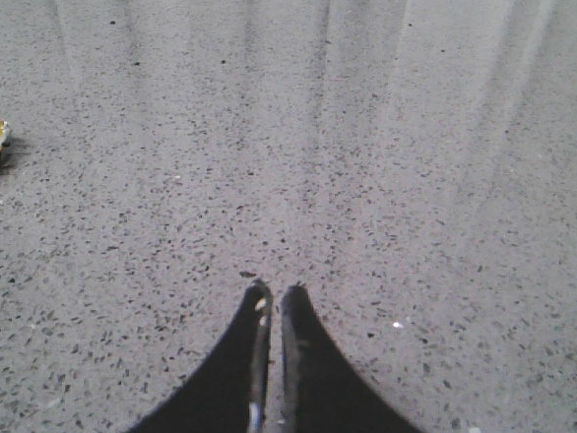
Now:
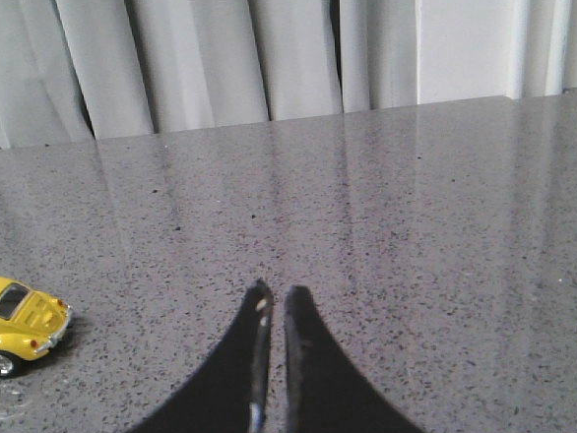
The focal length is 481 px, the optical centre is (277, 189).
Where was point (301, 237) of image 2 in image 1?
[275, 88]
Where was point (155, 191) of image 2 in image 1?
[112, 22]
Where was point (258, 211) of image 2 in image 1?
[229, 57]
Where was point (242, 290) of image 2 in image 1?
[206, 132]
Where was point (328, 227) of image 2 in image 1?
[305, 82]
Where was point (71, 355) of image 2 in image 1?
[7, 175]
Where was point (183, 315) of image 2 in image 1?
[138, 149]
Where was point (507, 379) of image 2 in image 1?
[474, 239]
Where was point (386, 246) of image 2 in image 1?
[365, 107]
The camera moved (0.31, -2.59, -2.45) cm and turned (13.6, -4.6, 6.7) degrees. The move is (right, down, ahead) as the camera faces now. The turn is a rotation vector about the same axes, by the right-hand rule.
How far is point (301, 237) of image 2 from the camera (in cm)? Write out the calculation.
In image 1: (275, 88)
Lens distortion: small
Corrected for the turn = (275, 88) rotated by (-13.6, 4.6, -6.7) degrees = (308, 202)
Shift in y = 202 − 237 = -35 px
Pixels from centre = 202 − 189 = 13 px
Depth = (focal length × move down − pixels from centre × move ahead) / shift = (481 × (-2.59) − 13 × (-2.45)) / (-35) = (-1245.79 − (-31.85)) / (-35) = -1213.94 / (-35) = 34.7 cm
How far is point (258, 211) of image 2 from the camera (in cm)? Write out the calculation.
In image 1: (229, 57)
Lens distortion: small
Corrected for the turn = (229, 57) rotated by (-13.6, 4.6, -6.7) degrees = (261, 178)
Shift in y = 178 − 211 = -33 px
Pixels from centre = 178 − 189 = -11 px
Depth = (focal length × move down − pixels from centre × move ahead) / shift = (481 × (-2.59) − (-11) × (-2.45)) / (-33) = (-1245.79 − 26.95) / (-33) = -1272.74 / (-33) = 38.6 cm
